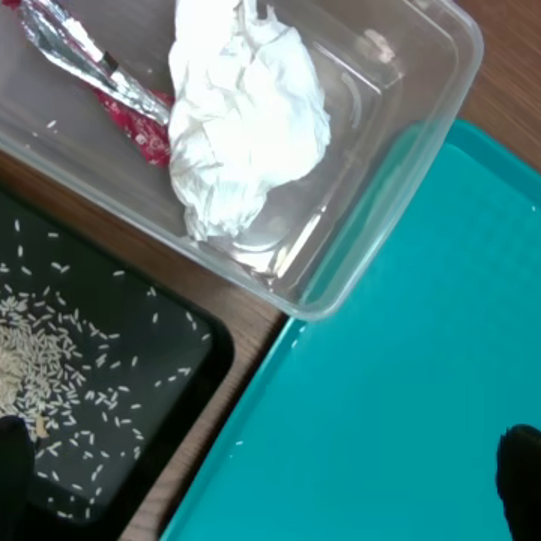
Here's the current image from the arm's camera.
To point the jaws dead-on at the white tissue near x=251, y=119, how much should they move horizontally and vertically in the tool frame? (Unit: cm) You'd move 1.0 cm to the left and 2.6 cm up.
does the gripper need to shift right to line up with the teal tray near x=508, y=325 yes
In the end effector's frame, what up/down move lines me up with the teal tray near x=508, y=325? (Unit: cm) The gripper's vertical error to the teal tray near x=508, y=325, expressed in its own frame, is 13.8 cm down.
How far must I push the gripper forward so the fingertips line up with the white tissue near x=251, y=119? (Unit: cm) About 23.3 cm.
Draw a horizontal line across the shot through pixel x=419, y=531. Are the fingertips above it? Yes.
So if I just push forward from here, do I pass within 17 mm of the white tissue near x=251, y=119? no
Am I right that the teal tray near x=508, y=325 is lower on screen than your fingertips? No.
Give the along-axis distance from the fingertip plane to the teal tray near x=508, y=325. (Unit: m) 0.262 m more.
